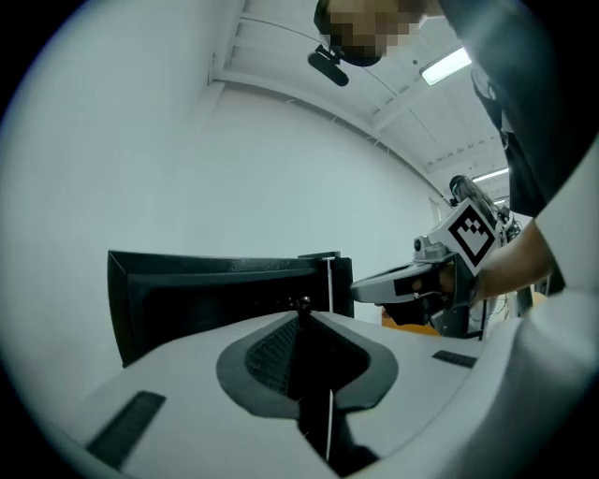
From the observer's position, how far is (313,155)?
1183 millimetres

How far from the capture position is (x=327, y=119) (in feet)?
4.389

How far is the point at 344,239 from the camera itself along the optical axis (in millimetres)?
1222

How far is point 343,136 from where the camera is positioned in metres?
1.405

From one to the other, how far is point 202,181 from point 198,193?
0.269 ft

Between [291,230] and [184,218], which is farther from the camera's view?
[291,230]

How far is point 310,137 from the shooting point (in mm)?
1198

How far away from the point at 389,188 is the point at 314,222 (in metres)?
1.345

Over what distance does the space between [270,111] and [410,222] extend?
2.266 meters

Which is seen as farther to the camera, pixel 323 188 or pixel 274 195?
pixel 323 188

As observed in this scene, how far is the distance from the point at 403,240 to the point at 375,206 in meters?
0.687

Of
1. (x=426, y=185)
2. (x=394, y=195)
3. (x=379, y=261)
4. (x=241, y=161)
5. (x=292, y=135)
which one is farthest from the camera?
(x=426, y=185)

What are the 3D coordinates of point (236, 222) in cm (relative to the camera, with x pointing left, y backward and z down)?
(41.1, -85.7, -11.5)

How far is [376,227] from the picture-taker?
1.431 m

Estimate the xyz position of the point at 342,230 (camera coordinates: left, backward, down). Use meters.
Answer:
(-0.370, -1.219, -0.084)

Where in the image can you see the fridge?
(215, 298)

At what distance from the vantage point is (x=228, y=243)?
32.42 inches

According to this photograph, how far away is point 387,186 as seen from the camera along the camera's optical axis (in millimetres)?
1640
